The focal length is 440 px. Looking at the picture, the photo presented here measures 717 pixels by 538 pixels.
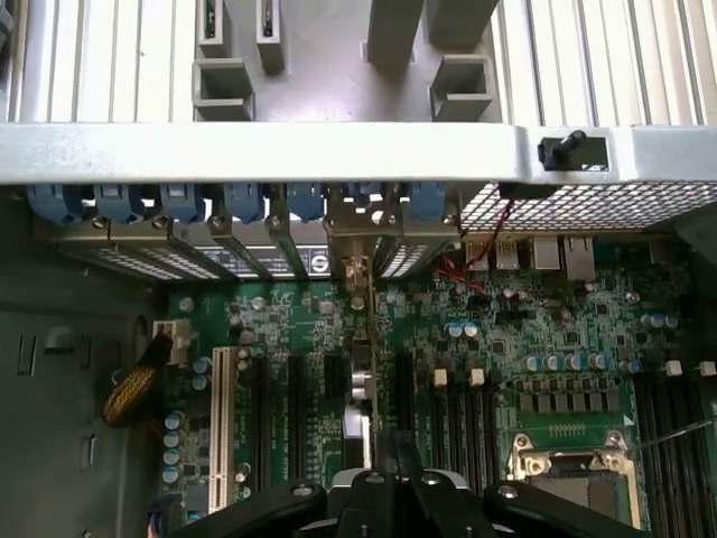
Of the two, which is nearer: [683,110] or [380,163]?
[380,163]

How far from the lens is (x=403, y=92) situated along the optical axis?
30.5cm

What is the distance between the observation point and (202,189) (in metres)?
0.149

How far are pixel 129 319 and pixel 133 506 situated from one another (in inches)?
3.75

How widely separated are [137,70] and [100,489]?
266mm

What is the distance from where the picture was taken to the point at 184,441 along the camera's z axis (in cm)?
24.3

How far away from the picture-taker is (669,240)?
254 millimetres

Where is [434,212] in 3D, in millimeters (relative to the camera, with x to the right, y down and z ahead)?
(26, -21, 150)

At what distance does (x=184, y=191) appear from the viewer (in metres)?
0.140

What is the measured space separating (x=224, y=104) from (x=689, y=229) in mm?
260

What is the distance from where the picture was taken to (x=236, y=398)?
0.249 metres

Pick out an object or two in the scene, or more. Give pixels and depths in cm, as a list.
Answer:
- gpu (359, 387): 18.9 cm

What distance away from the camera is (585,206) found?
0.196m

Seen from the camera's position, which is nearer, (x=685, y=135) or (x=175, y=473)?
(x=685, y=135)

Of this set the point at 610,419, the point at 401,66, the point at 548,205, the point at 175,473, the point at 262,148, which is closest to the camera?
the point at 262,148

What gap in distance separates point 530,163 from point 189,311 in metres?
0.206

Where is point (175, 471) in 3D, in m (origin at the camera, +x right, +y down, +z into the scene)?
(-0.098, 0.106, 0.235)

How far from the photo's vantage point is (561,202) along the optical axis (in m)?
0.189
